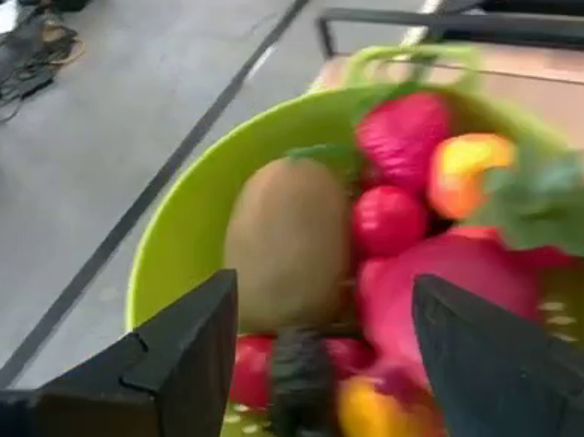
Query: Distance of pixel (3, 309) from the lens (meters)? A rough figure will do.
Result: Around 1.7 meters
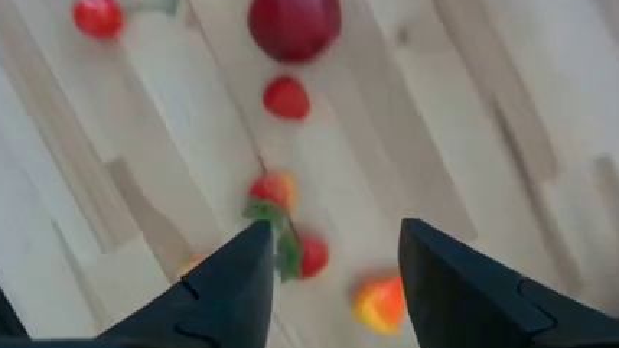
Query: Distance of pixel (130, 301) from the lens (meters)? A rough figure will do.
Result: Around 0.3 meters
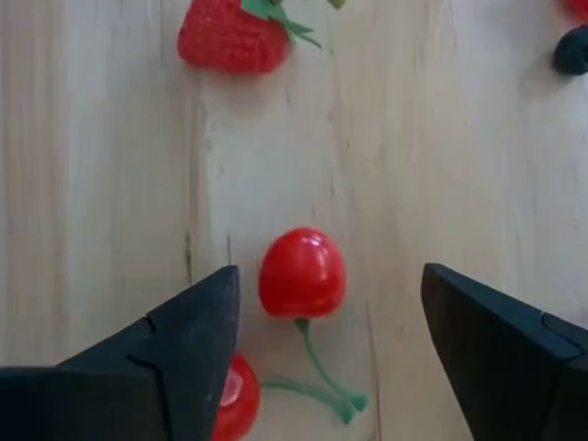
Query: Distance of pixel (88, 339) from the lens (meters)? A rough figure will do.
Result: Around 0.1 meters
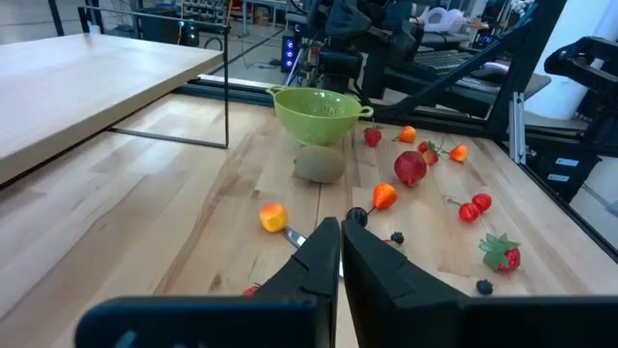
Query: Distance of pixel (586, 234) from the lens (meters)? A rough figure will do.
Result: Around 0.4 meters
